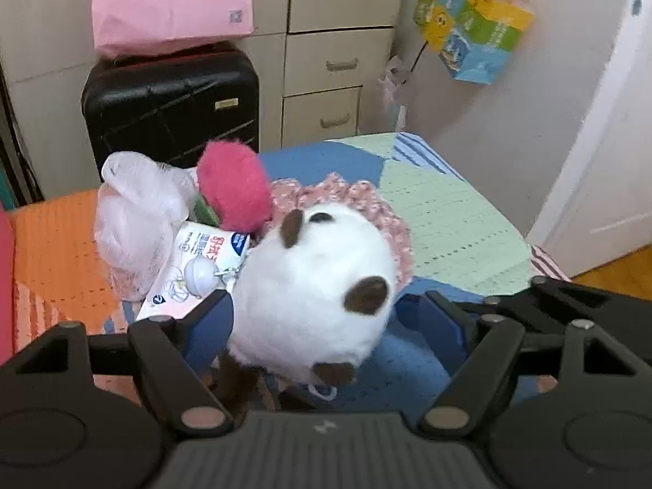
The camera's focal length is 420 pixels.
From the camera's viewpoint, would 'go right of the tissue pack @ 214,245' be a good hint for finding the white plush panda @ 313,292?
yes
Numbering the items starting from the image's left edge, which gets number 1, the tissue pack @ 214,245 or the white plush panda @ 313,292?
the tissue pack
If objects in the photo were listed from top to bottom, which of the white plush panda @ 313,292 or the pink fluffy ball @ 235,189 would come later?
the white plush panda
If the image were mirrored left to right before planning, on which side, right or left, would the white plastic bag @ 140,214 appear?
right
